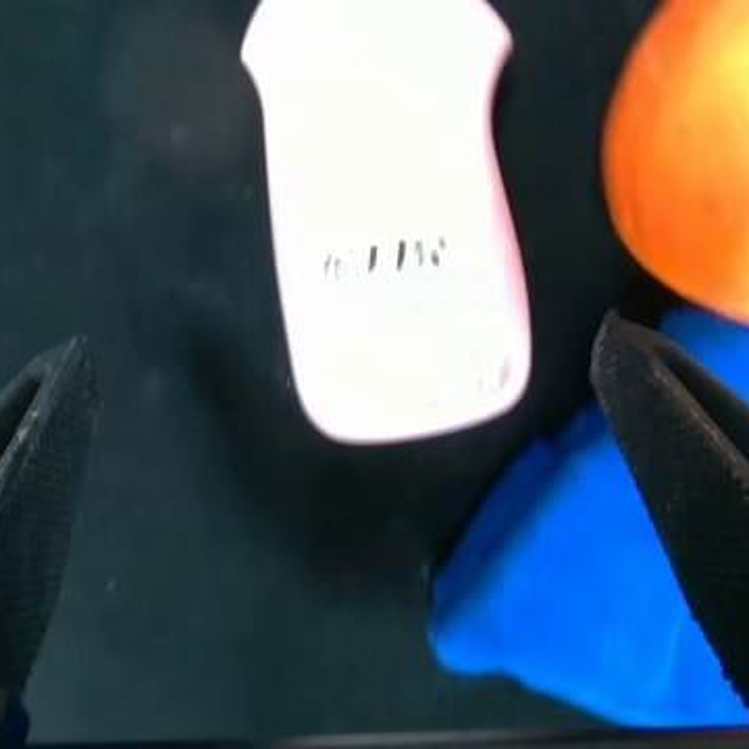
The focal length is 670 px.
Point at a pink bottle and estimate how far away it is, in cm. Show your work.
Position in the image: (392, 229)
Endpoints: (272, 225), (508, 210)
Size in pixels = sqrt((508 - 272)^2 + (225 - 210)^2) = 236 px
Physical size: about 4.7 cm
Distance = focal length * physical size / size in pixels = 670 * 4.7 / 236 = 13.3 cm
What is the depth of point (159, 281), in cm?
16.2
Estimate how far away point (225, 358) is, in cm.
17.0
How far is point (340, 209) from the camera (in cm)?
12.9
